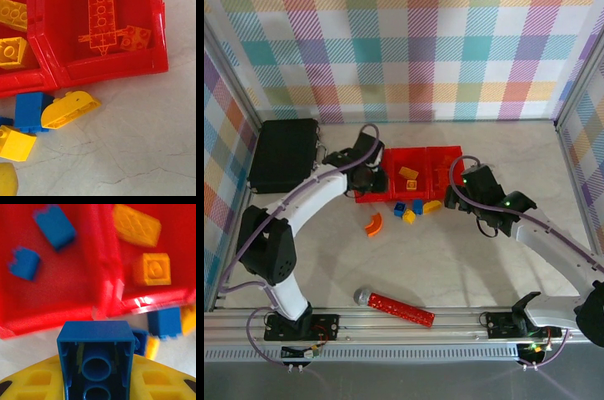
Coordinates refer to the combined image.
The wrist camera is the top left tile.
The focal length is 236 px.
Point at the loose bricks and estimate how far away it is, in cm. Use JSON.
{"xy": [30, 109], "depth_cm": 26.1}
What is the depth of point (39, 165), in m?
0.276
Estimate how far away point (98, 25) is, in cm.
27.5
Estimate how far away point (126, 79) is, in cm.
28.2
